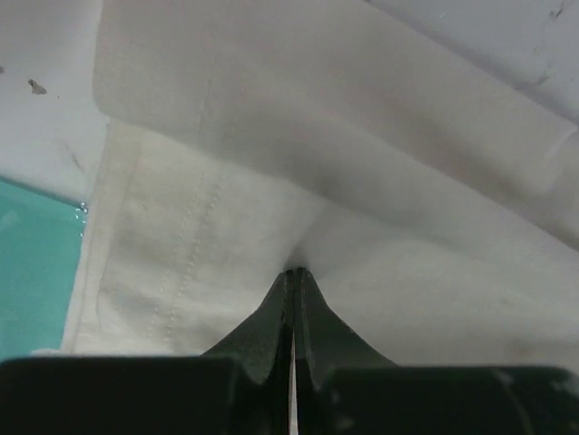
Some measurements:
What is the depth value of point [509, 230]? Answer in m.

approximately 0.126 metres

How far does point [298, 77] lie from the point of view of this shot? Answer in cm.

approximately 11.4 centimetres

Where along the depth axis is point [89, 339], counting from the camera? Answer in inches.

approximately 6.9 inches

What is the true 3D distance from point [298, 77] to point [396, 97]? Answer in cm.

approximately 2.6 centimetres

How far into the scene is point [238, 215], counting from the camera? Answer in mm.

approximately 136 millimetres

